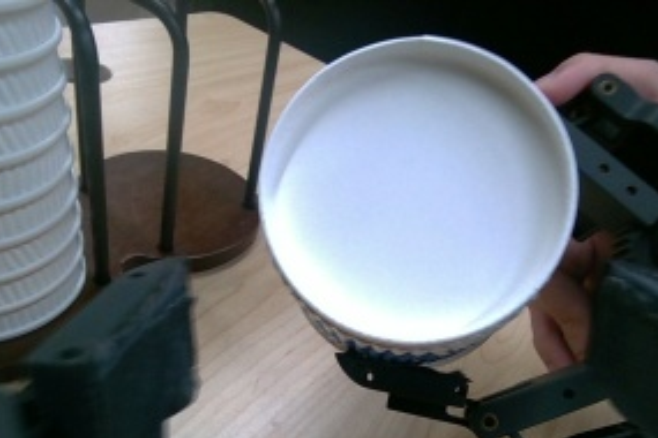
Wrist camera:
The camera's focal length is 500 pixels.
From the image, the width of the cup at column 419, row 169 is estimated at 6cm.
